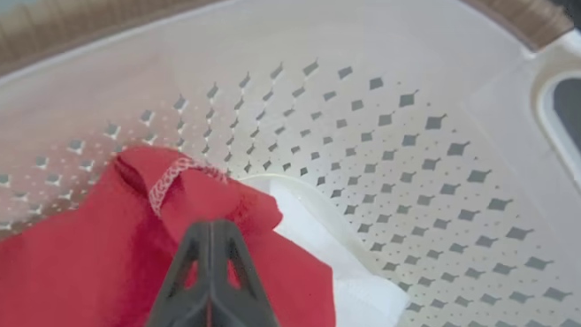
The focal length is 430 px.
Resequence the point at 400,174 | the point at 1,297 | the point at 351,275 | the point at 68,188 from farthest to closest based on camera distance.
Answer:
the point at 351,275
the point at 400,174
the point at 68,188
the point at 1,297

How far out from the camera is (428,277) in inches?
7.87

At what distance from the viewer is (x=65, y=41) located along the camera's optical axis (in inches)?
4.30

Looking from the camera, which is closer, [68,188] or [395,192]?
[68,188]

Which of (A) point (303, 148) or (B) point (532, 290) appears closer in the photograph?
(B) point (532, 290)

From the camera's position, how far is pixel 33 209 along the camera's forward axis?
15.3cm

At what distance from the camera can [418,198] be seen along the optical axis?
0.613 ft

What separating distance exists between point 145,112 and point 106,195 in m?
0.035

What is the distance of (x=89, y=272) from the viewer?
0.144m

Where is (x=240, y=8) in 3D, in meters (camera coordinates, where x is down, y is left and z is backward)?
(-0.047, 0.015, -0.136)

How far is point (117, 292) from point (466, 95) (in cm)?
13.5

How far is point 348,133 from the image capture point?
0.631ft

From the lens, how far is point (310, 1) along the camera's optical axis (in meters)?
0.145

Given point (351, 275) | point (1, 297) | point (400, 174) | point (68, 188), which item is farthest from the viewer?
point (351, 275)

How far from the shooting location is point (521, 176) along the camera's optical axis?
5.99 inches

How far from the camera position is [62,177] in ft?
0.495

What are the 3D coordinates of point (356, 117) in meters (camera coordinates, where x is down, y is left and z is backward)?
(-0.018, -0.026, -0.184)

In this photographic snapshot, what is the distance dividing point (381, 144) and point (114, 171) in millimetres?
108

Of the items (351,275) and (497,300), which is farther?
(351,275)

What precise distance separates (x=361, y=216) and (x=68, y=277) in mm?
136

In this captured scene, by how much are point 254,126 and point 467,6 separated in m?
0.091

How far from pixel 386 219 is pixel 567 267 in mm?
71

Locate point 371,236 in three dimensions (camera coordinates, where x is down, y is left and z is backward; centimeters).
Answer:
(3.6, -3.9, -21.5)
